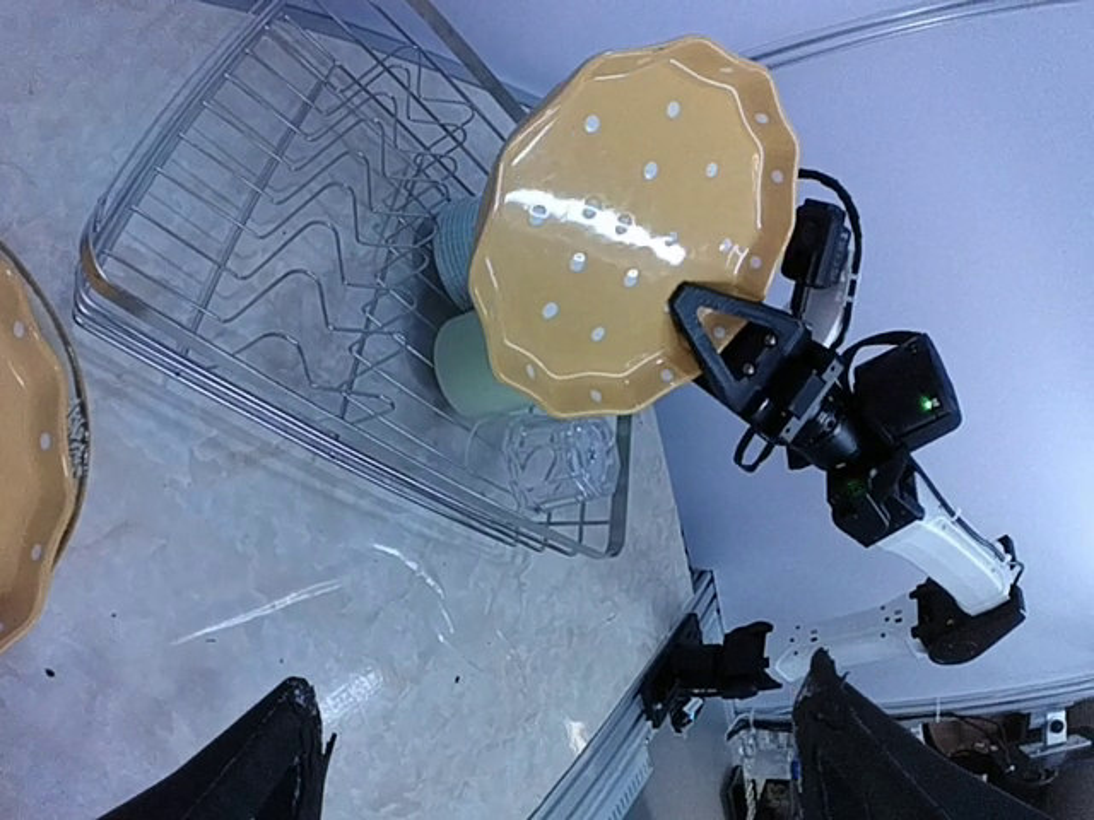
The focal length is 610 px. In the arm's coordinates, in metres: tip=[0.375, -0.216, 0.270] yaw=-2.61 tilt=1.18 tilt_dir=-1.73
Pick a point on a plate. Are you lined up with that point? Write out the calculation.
Plate: pixel (646, 180)
Where the gripper would land if it went straight down: (109, 621)
Gap right in the image ≈ 0.106 m
Gap up in the image ≈ 0.195 m
Image right, in the arm's axes = (cos(yaw), sin(yaw)) = (cos(-2.61), sin(-2.61)) = (-0.862, -0.507)
Image up, in the arm's axes = (-sin(yaw), cos(yaw)) = (0.507, -0.862)
Move = gap right × image right + gap up × image up = 0.106 × (-0.862, -0.507) + 0.195 × (0.507, -0.862) = (0.007, -0.222) m
Target = tip + move = (0.375, -0.216) + (0.007, -0.222) = (0.382, -0.438) m
Length of the move = √(0.007² + (-0.222)²) = 0.222 m
Lined up (within 0.02 m)? 0.222 ≥ 0.02, so no
